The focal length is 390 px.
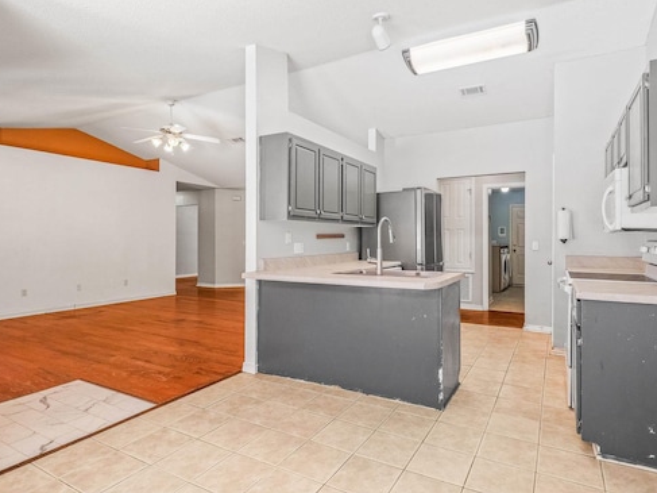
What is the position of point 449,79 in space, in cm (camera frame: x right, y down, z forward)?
(141, -194, 443)

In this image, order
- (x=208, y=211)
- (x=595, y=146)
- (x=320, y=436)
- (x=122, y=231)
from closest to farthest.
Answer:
(x=320, y=436) → (x=595, y=146) → (x=122, y=231) → (x=208, y=211)

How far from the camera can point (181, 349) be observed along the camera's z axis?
4.28 m

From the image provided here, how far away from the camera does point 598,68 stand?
375 cm

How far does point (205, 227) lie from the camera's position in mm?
9700

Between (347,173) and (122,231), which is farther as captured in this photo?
(122,231)

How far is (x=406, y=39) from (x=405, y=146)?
2653mm

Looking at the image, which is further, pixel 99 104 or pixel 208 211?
pixel 208 211

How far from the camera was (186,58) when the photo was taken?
12.6 ft

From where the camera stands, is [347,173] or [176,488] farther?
[347,173]

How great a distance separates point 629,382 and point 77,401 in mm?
3525

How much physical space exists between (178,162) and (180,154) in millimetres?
460

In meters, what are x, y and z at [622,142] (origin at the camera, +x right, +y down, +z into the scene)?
(1.99, -0.70, 2.53)

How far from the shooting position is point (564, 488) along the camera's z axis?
1780mm

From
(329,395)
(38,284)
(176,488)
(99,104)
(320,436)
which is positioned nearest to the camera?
(176,488)

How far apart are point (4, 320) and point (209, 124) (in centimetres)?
410

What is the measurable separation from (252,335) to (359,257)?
7.44 ft

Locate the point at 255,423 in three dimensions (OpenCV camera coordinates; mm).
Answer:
(-458, 1125, 2522)

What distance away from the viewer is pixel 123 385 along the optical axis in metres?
3.26

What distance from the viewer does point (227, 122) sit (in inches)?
234

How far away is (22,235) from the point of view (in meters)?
6.22

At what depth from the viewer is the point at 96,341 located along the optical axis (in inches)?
184

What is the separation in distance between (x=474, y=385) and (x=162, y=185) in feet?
23.9
